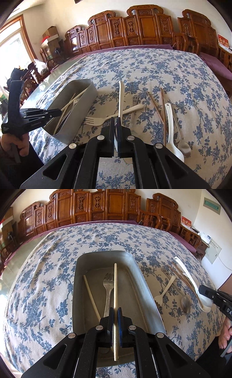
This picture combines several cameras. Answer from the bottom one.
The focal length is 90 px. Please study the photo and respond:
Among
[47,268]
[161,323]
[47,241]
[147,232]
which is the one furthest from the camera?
[147,232]

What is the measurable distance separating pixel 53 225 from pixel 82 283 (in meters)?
1.36

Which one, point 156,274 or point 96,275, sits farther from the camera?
point 156,274

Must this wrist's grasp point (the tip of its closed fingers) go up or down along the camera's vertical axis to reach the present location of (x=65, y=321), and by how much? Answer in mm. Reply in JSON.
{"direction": "down", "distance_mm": 32}

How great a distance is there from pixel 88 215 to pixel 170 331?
135.3cm

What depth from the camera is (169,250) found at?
0.35m

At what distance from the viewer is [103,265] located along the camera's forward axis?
220 millimetres

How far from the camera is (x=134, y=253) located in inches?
11.39

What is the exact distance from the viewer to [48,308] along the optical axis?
0.506 ft

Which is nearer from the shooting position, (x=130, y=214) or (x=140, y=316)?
(x=140, y=316)

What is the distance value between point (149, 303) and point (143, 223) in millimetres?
1132

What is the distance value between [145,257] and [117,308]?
0.23 meters

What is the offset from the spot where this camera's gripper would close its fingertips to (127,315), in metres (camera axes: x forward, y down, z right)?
(0.035, 0.018, 0.023)

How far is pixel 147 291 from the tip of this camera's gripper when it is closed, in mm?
61

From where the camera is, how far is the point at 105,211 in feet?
2.81

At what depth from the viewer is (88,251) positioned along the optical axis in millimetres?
276

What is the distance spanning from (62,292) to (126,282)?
0.503 feet

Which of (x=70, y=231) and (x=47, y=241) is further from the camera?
(x=70, y=231)

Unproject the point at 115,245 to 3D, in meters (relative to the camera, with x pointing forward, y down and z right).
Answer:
(0.309, -0.160, -0.003)

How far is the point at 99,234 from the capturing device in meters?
0.37

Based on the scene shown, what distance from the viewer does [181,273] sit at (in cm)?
26.1

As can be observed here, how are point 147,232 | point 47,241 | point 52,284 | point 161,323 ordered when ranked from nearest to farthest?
1. point 161,323
2. point 52,284
3. point 47,241
4. point 147,232

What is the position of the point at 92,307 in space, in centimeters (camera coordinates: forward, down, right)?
(16.8, 3.9, -4.5)

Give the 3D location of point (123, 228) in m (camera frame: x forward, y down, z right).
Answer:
(0.457, -0.366, 0.048)

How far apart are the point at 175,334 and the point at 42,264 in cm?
44.5

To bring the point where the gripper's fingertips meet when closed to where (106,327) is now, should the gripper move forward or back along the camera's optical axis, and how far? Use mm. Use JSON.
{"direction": "back", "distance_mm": 47}

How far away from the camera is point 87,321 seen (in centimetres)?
15.1
